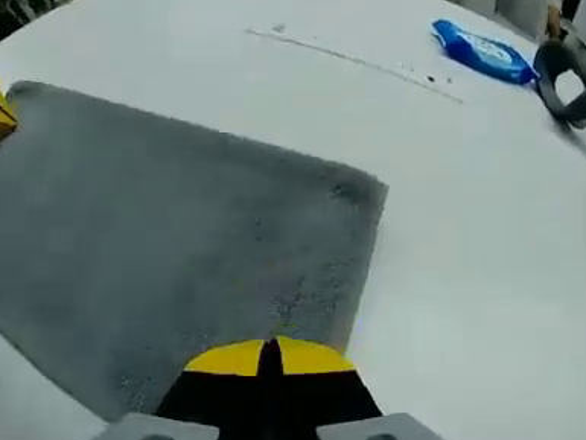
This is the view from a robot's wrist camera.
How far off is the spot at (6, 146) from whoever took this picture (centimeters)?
Roughly 18 cm.
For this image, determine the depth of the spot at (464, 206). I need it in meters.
Roughly 0.23 m.
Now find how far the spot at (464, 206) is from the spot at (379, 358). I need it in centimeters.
Roughly 14 cm.
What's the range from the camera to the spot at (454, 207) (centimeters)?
Roughly 22 cm.
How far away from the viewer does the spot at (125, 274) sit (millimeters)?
Roughly 144 mm.
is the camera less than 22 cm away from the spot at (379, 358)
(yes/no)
Yes.
